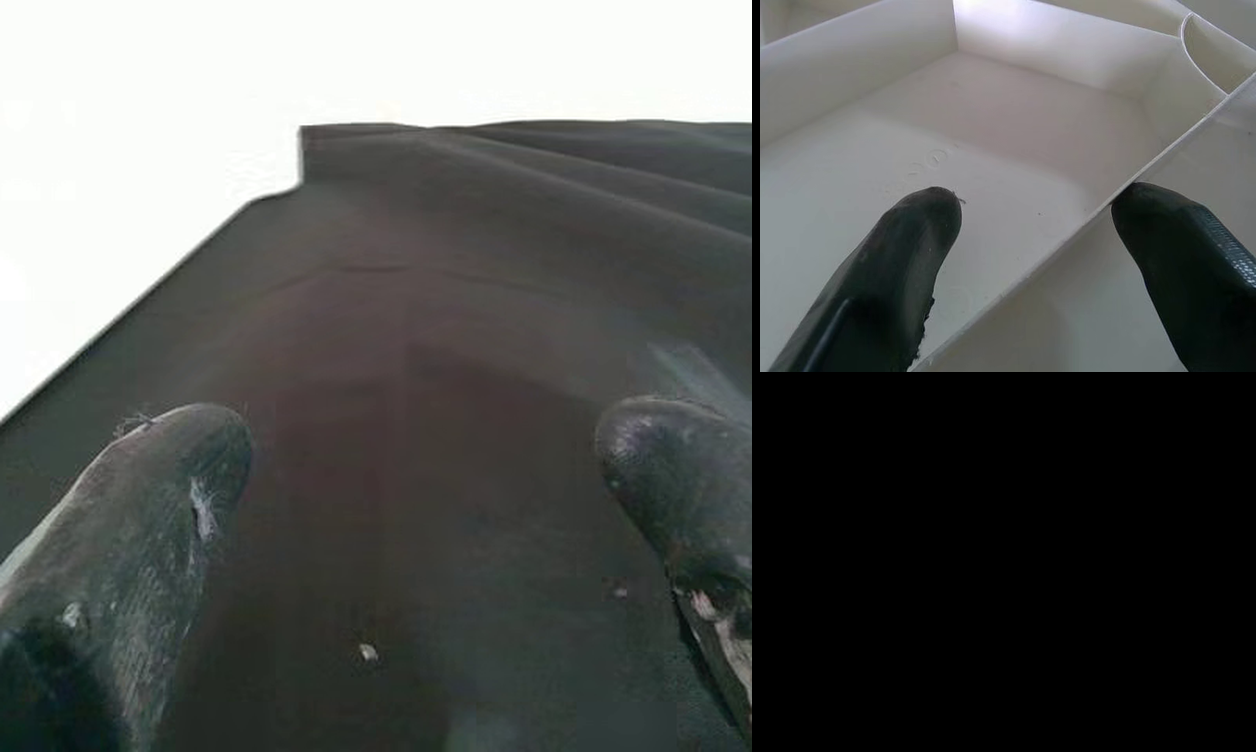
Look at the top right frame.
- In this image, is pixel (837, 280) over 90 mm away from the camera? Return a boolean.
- False
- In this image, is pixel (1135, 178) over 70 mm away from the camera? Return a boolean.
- True
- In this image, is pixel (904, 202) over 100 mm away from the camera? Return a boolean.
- False
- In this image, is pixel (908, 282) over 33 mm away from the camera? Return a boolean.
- True
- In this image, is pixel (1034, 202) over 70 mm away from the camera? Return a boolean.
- True
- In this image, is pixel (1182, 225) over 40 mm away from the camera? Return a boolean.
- True
